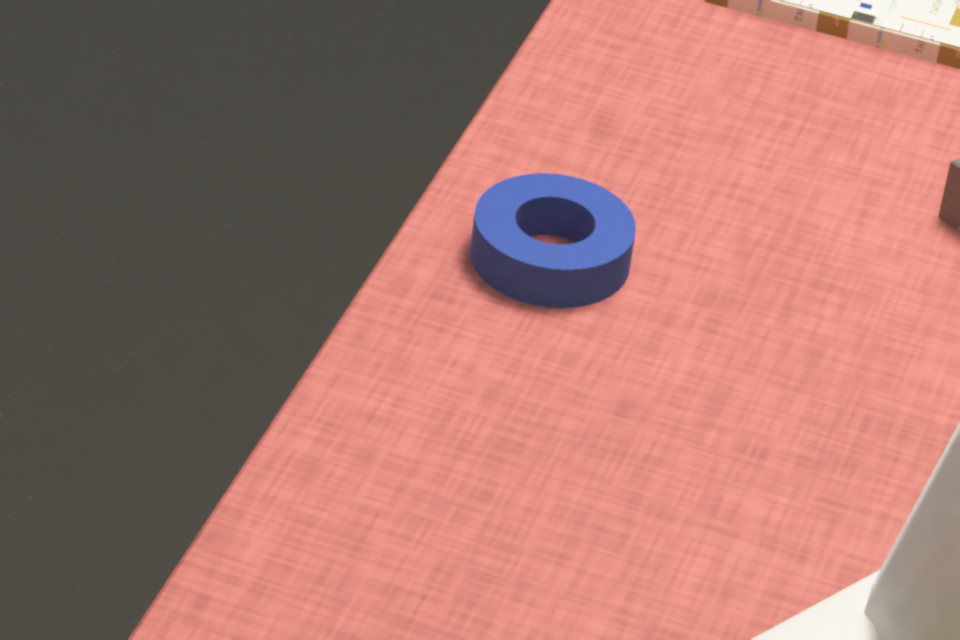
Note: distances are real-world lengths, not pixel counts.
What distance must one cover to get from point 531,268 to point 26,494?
102.7 centimetres

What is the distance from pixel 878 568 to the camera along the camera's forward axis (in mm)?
1236

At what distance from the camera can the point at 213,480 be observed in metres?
2.33

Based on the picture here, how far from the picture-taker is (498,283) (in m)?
1.34

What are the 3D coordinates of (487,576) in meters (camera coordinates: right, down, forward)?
(0.003, 0.090, 1.211)

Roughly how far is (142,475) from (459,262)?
998 millimetres

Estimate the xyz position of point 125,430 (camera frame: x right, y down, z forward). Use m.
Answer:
(-0.243, 0.076, 2.357)

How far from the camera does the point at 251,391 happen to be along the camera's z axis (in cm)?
240.5

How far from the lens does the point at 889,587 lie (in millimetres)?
917

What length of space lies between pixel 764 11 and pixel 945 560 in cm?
66.6

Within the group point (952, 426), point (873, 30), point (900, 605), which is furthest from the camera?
point (873, 30)

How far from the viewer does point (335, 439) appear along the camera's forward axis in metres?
1.26

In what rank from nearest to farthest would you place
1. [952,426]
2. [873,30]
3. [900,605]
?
[900,605] → [952,426] → [873,30]

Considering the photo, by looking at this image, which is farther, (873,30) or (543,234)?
(873,30)

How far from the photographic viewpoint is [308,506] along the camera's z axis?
1.23m

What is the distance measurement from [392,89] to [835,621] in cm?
181.6

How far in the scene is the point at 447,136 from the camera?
2677 millimetres

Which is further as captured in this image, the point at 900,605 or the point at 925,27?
the point at 925,27

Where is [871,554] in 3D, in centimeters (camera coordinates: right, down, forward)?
(14.2, 8.5, 124.1)

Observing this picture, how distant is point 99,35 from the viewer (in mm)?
2741

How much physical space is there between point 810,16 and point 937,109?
76mm
